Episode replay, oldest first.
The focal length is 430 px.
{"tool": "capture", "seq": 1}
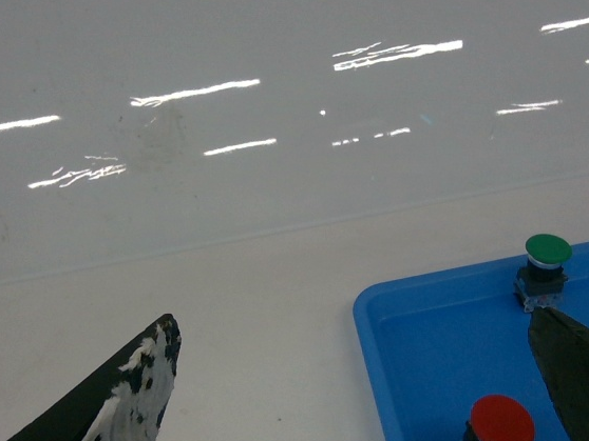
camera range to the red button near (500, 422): 0.259 meters
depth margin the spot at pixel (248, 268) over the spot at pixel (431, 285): 0.123 meters
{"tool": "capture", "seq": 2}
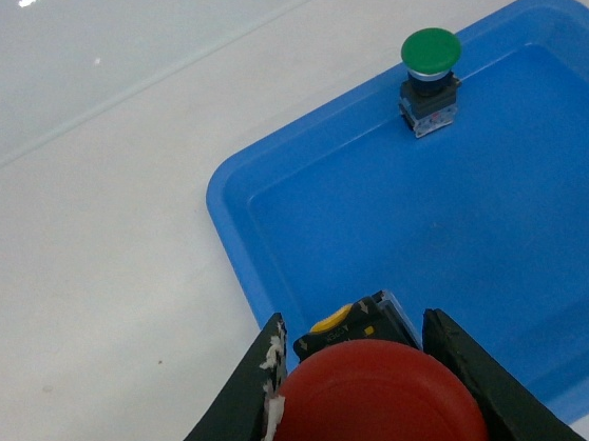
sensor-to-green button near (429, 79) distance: 0.282 meters
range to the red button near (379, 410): 0.069 meters
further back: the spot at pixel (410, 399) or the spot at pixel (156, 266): the spot at pixel (156, 266)
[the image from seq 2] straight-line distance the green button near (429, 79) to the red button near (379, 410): 0.260 meters
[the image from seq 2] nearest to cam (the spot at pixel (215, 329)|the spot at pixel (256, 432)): the spot at pixel (256, 432)
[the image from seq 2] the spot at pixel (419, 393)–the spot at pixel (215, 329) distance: 0.266 meters
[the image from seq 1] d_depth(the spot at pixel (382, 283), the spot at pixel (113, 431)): 0.367 meters
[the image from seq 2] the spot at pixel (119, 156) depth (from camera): 0.421 meters
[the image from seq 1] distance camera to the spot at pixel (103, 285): 0.578 meters
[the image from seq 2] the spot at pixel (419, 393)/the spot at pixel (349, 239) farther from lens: the spot at pixel (349, 239)
